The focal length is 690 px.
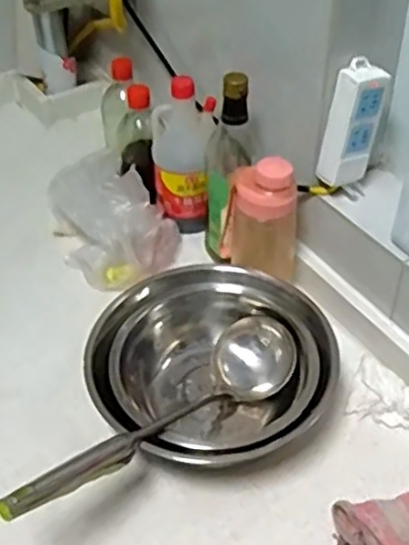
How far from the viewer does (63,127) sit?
1131 mm

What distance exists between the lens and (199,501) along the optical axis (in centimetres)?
65.9

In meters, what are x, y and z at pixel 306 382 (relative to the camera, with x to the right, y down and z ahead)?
(0.102, 0.109, 0.690)

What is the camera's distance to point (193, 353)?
0.766 metres

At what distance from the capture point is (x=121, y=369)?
0.714 metres

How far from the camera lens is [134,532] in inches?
25.19

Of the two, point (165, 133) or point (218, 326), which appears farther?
point (165, 133)

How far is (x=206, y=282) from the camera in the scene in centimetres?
74.9

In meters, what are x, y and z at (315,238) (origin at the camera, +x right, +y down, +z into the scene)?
(0.131, -0.041, 0.815)

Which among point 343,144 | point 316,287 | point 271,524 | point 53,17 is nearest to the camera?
point 271,524

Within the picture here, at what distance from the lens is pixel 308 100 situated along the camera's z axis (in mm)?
795

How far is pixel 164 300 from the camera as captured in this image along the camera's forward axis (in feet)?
2.473

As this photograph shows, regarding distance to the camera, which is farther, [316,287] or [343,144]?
[316,287]

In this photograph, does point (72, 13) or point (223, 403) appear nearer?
point (223, 403)

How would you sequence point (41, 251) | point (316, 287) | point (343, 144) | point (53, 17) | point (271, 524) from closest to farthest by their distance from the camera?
point (271, 524) < point (343, 144) < point (316, 287) < point (41, 251) < point (53, 17)

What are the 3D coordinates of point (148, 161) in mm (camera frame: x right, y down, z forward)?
(-73, -147, 910)

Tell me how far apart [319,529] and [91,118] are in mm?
754

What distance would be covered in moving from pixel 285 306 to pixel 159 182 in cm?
27.1

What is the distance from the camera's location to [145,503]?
2.163 feet

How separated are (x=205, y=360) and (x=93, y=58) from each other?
628mm

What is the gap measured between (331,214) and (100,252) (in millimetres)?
282

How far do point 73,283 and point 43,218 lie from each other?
13.6 cm
